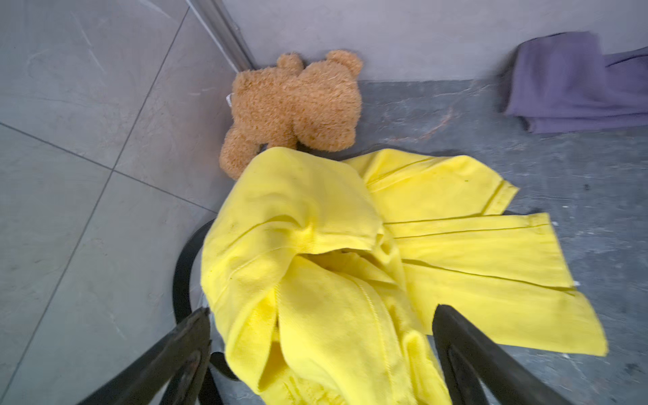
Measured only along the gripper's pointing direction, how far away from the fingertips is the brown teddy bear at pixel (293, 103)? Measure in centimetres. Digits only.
30
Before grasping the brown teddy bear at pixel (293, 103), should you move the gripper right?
Nope
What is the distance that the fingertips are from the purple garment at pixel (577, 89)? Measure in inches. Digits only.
17
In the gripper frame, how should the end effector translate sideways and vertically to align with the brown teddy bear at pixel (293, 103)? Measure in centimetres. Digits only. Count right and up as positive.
[-4, 5]
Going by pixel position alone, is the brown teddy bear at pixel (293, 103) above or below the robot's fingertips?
Above
